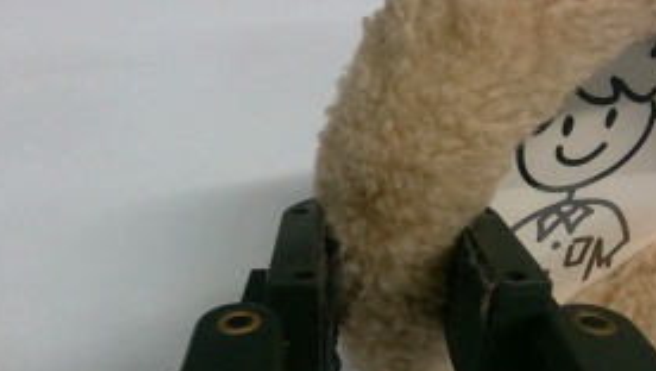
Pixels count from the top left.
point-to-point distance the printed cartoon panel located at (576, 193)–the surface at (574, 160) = 1 cm
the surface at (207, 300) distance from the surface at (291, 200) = 5 cm
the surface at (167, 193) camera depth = 18 cm
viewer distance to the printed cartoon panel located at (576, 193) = 12 cm
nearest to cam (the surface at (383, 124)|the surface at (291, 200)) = the surface at (383, 124)
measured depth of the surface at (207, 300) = 16 cm
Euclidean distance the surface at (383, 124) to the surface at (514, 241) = 3 cm
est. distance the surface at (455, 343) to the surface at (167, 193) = 13 cm
